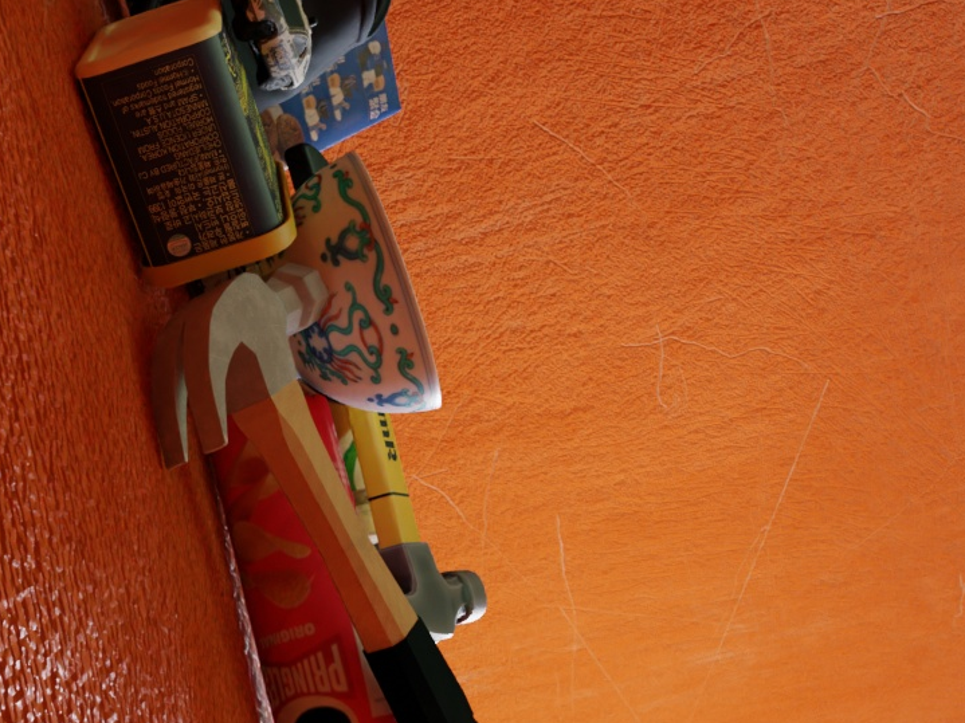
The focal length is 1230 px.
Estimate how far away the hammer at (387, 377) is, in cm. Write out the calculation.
Edge pixels: (299, 144), (450, 638)
Real size across the line of sight ≈ 31.9 cm
Size in pixels = √((450 − 299)² + (638 − 144)²) = 517 px
Depth = focal length × real size / size in pixels = 1230 × 31.9 / 517 = 75.9 cm
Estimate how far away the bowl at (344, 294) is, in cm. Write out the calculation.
Edge pixels: (298, 145), (388, 413)
Real size across the line of sight ≈ 15.2 cm
Size in pixels = √((388 − 298)² + (413 − 145)²) = 283 px
Depth = focal length × real size / size in pixels = 1230 × 15.2 / 283 = 66.1 cm
